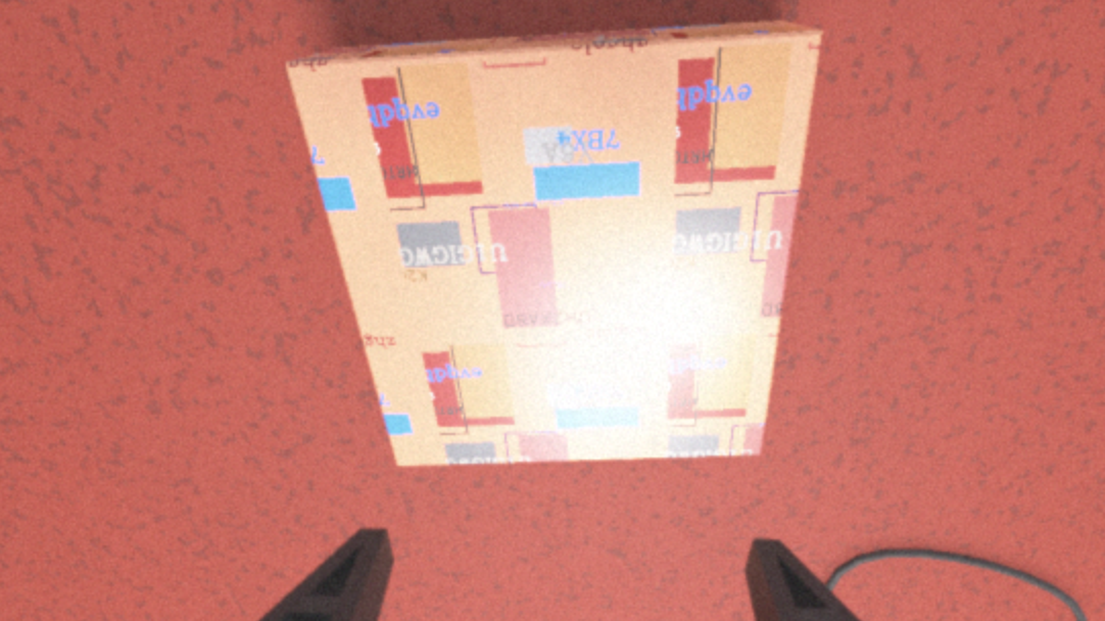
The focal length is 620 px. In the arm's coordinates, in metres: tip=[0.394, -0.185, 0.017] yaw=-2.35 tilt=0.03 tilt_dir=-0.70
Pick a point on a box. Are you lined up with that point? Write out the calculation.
Box: pixel (566, 233)
Where the gripper would land: (577, 294)
Error right in the image ~ -0.003 m
Error up in the image ~ 0.017 m
Image right, in the arm's axes = (cos(yaw), sin(yaw)) = (cos(-2.35), sin(-2.35)) = (-0.703, -0.711)
Image up, in the arm's axes = (-sin(yaw), cos(yaw)) = (0.711, -0.703)
Move = error right * image right + error up * image up = -0.003 * (-0.703, -0.711) + 0.017 * (0.711, -0.703) = (0.014, -0.010) m
New position = tip + move = (0.394, -0.185) + (0.014, -0.010) = (0.408, -0.195) m
Distance to move = sqrt(0.014**2 + (-0.010)**2) = 0.017 m
Lined up (within 0.02 m)? 0.017 < 0.02, so yes
